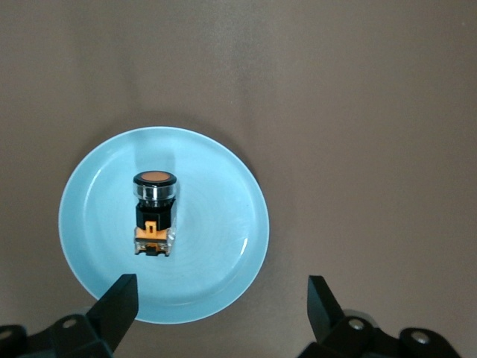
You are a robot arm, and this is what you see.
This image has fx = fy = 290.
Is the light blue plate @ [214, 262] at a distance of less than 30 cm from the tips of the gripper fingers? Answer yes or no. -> yes
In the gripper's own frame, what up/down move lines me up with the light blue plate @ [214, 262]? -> 2.7 cm down
